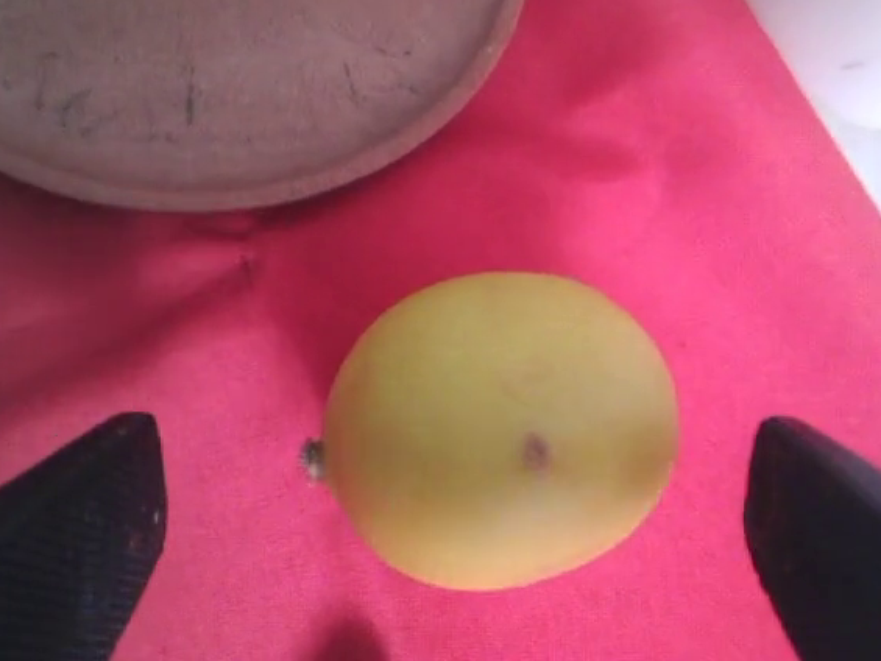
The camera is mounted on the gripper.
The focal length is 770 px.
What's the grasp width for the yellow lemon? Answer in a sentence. The yellow lemon is roughly 5.8 cm across.
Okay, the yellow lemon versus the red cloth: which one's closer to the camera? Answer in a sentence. Depth-wise, of the yellow lemon and the red cloth, the nearer is the yellow lemon.
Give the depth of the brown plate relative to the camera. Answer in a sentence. By my estimate, the brown plate is 17.3 cm from the camera.
